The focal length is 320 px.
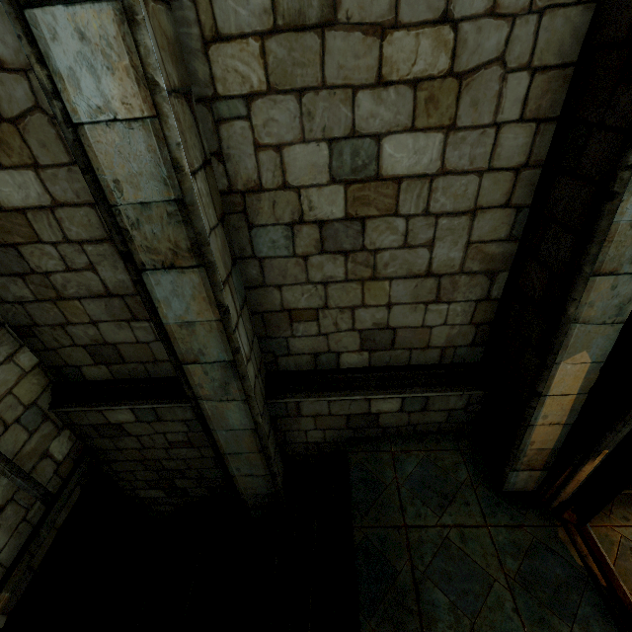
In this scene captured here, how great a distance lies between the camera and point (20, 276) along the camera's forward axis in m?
3.68

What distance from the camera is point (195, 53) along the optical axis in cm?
244

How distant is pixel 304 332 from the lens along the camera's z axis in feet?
13.5

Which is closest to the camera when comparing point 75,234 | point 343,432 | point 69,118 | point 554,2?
point 69,118

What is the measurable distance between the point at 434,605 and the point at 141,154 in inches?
196

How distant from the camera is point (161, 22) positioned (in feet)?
7.03

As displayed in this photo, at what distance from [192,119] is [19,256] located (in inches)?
104

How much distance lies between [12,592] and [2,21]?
5.95m

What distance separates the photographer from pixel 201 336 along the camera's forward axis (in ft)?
10.4

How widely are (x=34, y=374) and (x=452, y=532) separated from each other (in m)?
5.92

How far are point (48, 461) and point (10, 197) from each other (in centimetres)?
368

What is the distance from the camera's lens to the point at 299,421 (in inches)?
185

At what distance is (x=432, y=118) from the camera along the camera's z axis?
8.76 ft

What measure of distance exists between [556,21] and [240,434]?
4909 millimetres

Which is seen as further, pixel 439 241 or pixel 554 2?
pixel 439 241

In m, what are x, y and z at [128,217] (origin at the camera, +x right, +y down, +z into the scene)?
(-1.47, -0.77, 2.48)

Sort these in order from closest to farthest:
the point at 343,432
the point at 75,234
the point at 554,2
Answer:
the point at 554,2, the point at 75,234, the point at 343,432

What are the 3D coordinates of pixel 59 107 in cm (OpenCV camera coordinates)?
(-166, -135, 204)

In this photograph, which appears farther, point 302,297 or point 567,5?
point 302,297

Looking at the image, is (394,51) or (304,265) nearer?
(394,51)

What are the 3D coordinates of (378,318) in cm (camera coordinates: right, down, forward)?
(79, 3, 397)

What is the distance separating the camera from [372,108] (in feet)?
8.65

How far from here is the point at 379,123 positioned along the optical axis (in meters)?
2.70
